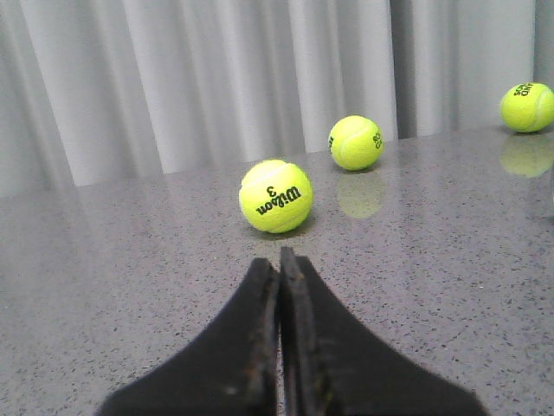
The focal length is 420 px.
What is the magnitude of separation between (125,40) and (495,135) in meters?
0.54

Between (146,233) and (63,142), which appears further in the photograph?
(63,142)

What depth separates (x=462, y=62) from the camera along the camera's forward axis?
0.67 meters

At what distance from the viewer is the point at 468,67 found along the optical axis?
0.67 m

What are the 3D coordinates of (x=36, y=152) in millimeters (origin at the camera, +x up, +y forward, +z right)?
(59, 687, -386)

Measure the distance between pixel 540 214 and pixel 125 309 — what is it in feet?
1.11

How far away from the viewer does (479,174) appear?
1.523 ft

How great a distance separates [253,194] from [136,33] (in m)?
0.36

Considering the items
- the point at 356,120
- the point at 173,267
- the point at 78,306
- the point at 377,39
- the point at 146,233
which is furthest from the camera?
the point at 377,39

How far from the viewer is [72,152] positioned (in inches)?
25.56

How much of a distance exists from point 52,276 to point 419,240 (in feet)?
1.07

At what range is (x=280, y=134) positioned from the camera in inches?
26.96

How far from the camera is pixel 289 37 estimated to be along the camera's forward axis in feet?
2.06

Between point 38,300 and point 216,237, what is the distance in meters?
0.16

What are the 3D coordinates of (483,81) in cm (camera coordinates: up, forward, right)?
(16.7, 66.5, 32.0)

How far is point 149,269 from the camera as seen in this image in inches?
14.62

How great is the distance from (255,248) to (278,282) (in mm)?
266

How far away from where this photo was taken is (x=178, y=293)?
0.32m

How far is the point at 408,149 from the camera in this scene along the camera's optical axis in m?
0.60

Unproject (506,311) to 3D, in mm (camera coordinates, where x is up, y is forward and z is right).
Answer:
(-71, 249, 133)

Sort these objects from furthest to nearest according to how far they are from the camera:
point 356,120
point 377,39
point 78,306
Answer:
1. point 377,39
2. point 356,120
3. point 78,306

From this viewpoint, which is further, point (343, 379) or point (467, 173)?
point (467, 173)

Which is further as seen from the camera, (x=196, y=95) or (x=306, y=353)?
(x=196, y=95)
